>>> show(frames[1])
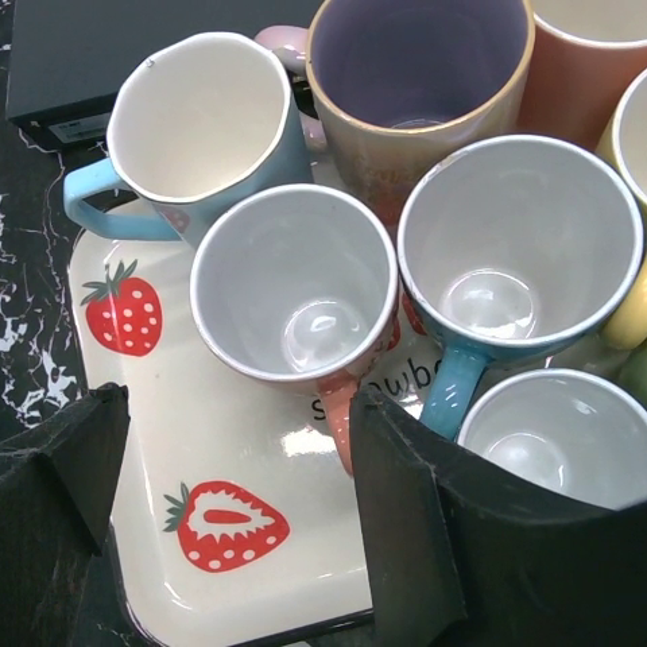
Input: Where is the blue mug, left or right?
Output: left
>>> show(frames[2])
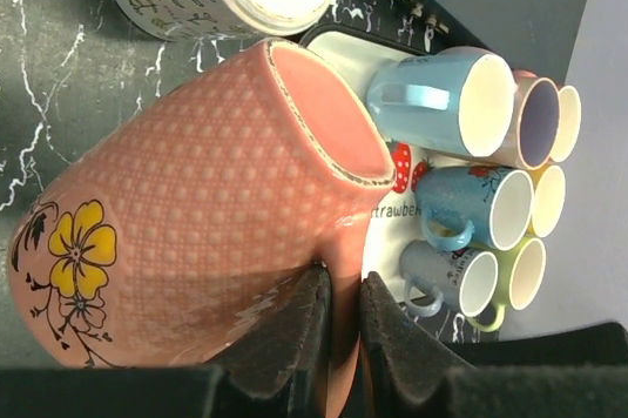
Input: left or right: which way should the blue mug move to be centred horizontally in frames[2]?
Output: left
